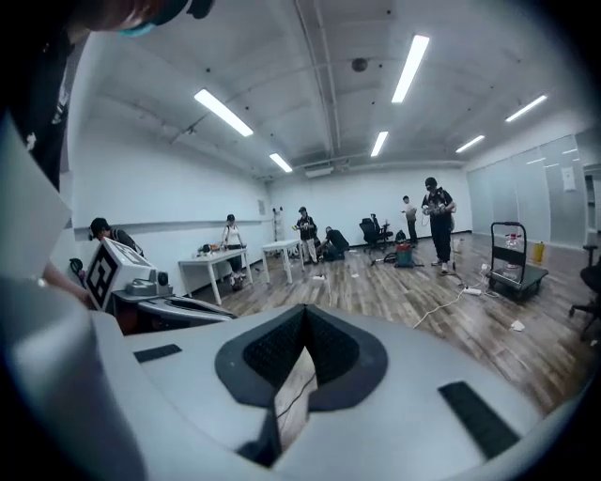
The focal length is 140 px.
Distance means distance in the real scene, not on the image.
**Question:** What's the spatial distance between the spot at (372, 306) and the spot at (258, 147)?
**Answer:** Roughly 4.48 m

**Question:** How much distance lies between the spot at (191, 151) and the spot at (294, 258), point to point?
**Answer:** Roughly 4.32 m

**Question:** In this picture, how far from the camera is the spot at (294, 258)?
**Answer:** Roughly 4.92 m

**Question:** Let me know the depth of the spot at (257, 178).
**Answer:** Roughly 5.06 m

**Question:** Of the two, the spot at (348, 108) and the spot at (372, 306), which is closest to the camera?
**Answer:** The spot at (372, 306)

**Question:** Looking at this photo, what's the depth of the spot at (191, 151)?
**Answer:** Roughly 2.46 m

**Question:** Let me know the depth of the spot at (324, 215).
**Answer:** Roughly 5.39 m

